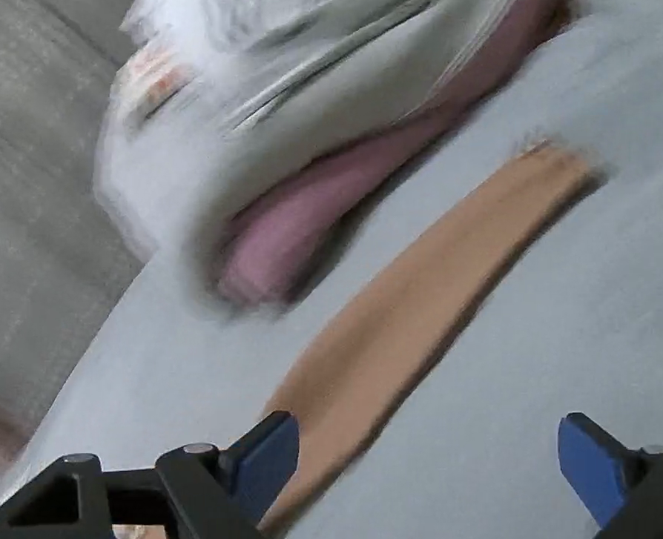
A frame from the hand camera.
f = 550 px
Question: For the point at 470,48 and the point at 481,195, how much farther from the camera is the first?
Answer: 73 mm

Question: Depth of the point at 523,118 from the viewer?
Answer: 420 mm

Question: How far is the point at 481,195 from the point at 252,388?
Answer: 289 mm

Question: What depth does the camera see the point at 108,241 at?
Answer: 2464 mm

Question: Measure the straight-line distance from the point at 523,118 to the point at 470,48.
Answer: 93 mm

